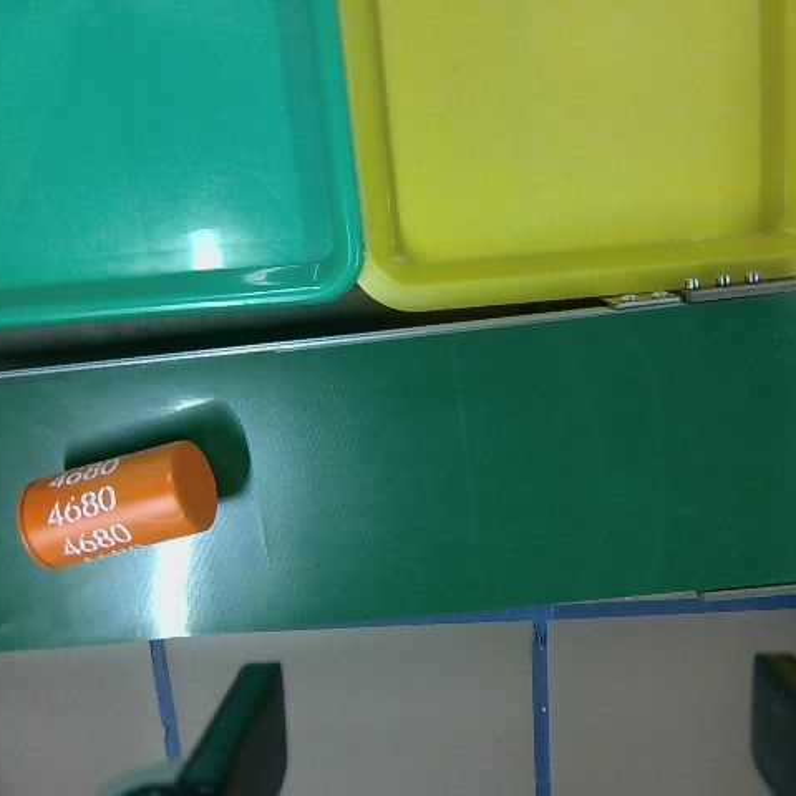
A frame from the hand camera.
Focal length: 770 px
### How far must the end effector move forward until its tips are level with the plain orange cylinder @ (151, 496), in inches? Number only.
8.2

### I'm aiming for the plain orange cylinder @ (151, 496): left or right from here?
left

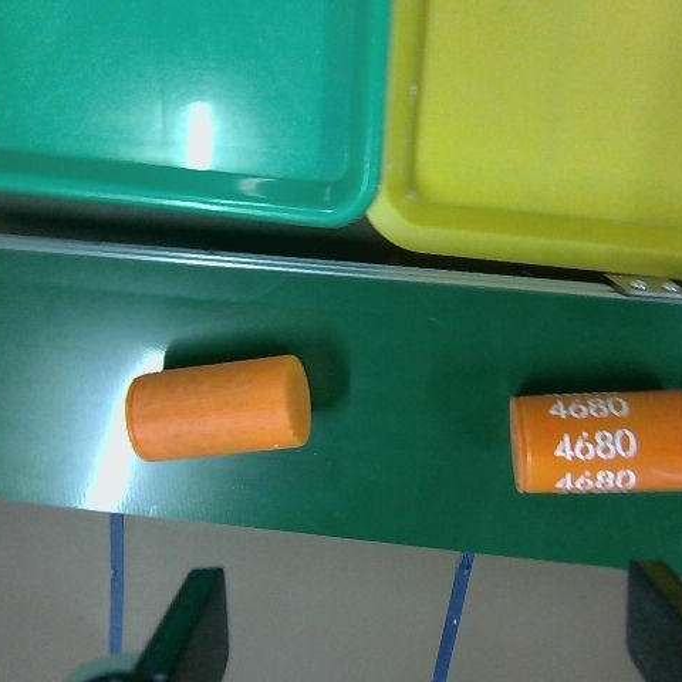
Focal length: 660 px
### How far must the end effector move forward until its tips are level with the plain orange cylinder @ (249, 405), in inches? Number only.
6.1

### I'm aiming for the plain orange cylinder @ (249, 405): left or right from here?
left

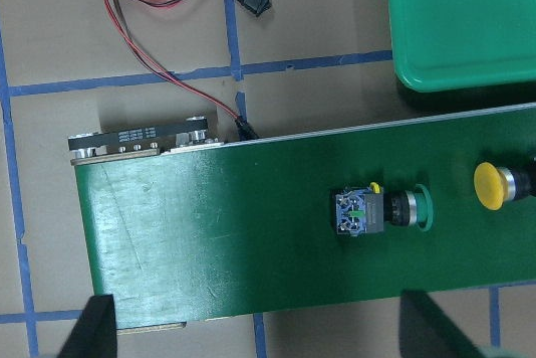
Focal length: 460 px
### How far must the end effector move forward until its tips are level with the yellow button @ (490, 184), in inches? Number only.
8.8

### I'm aiming for the yellow button @ (490, 184): left or right from here?
right

